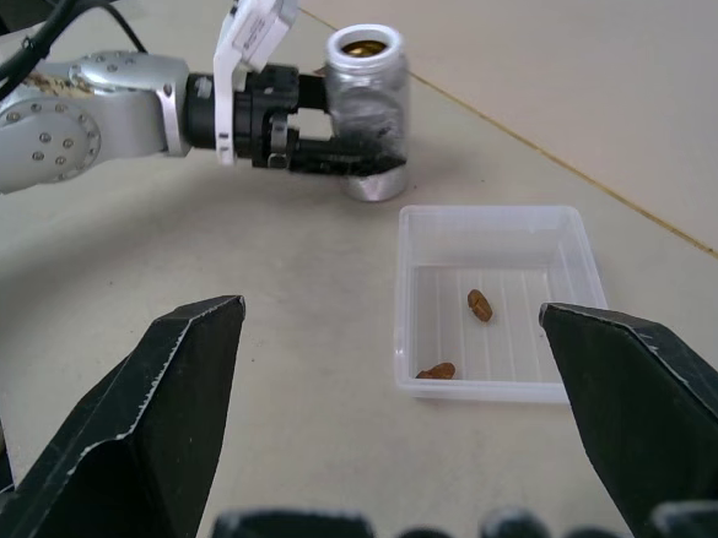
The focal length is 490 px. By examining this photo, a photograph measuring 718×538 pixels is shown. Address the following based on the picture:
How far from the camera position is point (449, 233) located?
1.003ft

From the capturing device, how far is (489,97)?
0.404 metres

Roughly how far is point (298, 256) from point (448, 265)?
0.096m

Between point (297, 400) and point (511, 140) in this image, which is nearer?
point (297, 400)

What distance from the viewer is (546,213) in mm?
287

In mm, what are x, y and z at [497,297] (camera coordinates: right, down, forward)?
(81, 17, 284)

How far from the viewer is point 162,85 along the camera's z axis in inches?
11.05

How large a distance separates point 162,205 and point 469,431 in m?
0.264

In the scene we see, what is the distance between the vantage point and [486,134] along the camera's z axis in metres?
0.377

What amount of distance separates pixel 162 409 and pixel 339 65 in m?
0.261

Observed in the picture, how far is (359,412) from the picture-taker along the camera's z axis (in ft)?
0.805

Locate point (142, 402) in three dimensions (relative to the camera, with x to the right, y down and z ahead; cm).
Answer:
(-2.7, 1.7, 6.1)

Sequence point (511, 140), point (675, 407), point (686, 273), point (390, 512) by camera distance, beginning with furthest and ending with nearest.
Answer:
point (511, 140) > point (686, 273) > point (390, 512) > point (675, 407)

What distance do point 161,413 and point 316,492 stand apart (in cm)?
18.0

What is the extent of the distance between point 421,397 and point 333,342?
0.058m

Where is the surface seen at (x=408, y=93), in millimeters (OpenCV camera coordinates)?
(31, -112, 307)

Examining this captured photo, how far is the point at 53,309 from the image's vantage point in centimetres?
30.1

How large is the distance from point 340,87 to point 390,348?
158 mm

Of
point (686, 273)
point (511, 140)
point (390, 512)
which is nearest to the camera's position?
point (390, 512)

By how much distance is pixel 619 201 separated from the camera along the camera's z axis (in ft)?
1.052

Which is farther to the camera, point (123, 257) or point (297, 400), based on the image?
point (123, 257)

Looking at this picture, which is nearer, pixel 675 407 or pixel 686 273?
pixel 675 407

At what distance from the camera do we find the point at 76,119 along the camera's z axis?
0.265m
